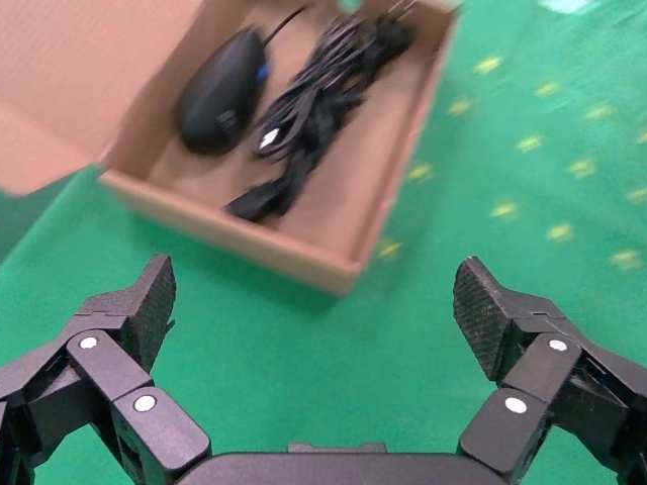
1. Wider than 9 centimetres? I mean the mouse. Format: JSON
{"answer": false}
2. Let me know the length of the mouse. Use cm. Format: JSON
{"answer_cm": 9.8}
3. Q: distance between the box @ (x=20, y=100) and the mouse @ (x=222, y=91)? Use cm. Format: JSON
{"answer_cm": 12.4}
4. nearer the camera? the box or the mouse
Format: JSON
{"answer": "box"}
